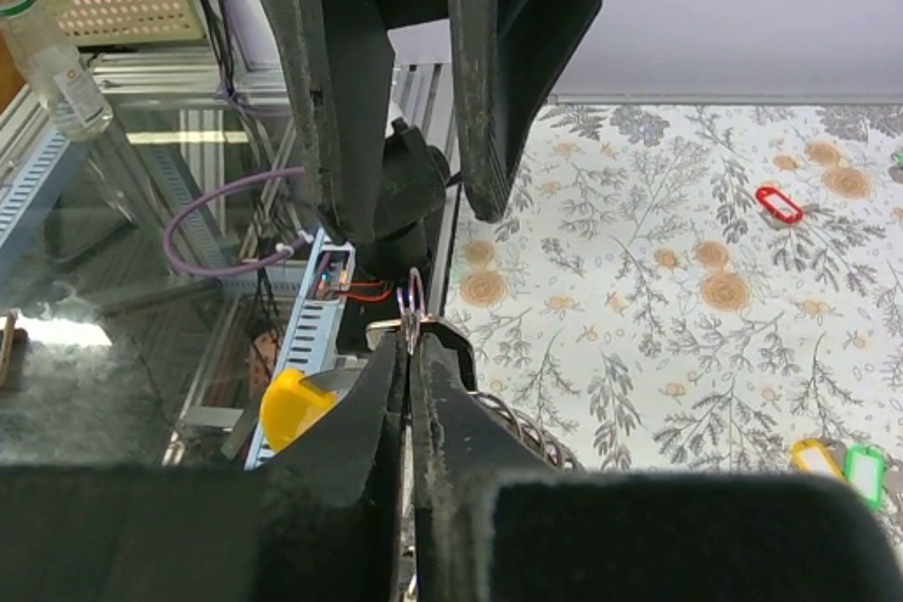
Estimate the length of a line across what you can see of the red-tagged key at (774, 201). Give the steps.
Physical size: about 4.5 cm
Edges: (758, 189), (798, 221)
Size in the image = sqrt((798 - 758)^2 + (221 - 189)^2) = 51 px
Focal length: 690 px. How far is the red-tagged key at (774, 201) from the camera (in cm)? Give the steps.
Depth = focal length * physical size / size in the image = 690 * 4.5 / 51 = 60.9 cm
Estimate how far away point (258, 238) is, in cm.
67.5
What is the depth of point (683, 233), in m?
0.612
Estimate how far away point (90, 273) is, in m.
0.670
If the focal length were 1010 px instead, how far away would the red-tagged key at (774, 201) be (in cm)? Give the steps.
Depth = focal length * physical size / size in the image = 1010 * 4.5 / 51 = 89.1 cm
